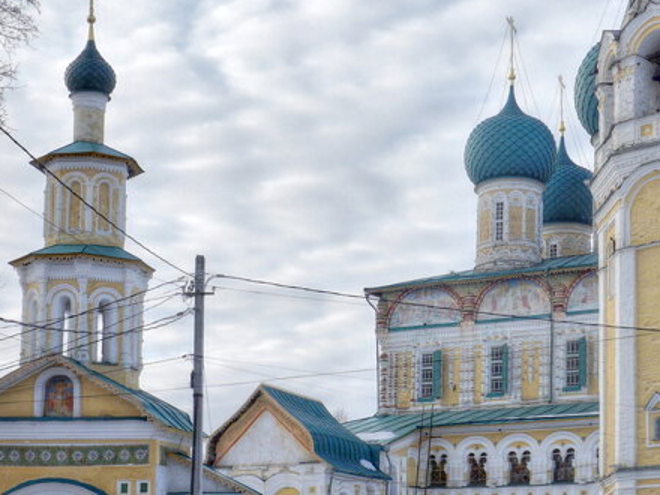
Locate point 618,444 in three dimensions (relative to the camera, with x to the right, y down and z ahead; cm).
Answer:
(557, 380, 2698)

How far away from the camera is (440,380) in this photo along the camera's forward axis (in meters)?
37.6

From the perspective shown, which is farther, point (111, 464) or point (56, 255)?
point (56, 255)

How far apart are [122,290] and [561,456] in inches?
484

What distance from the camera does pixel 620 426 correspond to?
1063 inches

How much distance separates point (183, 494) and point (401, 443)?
42.1 feet

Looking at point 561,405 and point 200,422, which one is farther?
point 561,405

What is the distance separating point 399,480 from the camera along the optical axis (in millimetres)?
34724

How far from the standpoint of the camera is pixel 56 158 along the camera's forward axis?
89.8 feet

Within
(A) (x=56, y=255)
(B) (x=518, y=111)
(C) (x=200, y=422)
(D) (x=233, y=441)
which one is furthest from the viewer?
(B) (x=518, y=111)

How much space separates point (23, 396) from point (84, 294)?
14.4 ft

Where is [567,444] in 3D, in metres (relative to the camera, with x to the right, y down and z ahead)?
(5.73, 4.73, 33.75)

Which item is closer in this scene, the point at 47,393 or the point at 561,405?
the point at 47,393

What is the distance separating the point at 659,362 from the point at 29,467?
11.6 meters

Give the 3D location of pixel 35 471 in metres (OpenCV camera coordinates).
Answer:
(-4.58, 3.48, 22.84)

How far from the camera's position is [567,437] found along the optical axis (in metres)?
33.8

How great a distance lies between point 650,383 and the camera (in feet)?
87.2

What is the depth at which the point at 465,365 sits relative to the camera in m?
37.4

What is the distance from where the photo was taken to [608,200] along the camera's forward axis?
28.3 m

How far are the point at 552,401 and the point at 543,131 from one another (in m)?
8.36

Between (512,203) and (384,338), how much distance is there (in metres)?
5.19

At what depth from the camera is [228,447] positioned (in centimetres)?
3235

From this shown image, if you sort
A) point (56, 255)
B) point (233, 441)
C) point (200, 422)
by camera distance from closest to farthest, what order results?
1. point (200, 422)
2. point (56, 255)
3. point (233, 441)
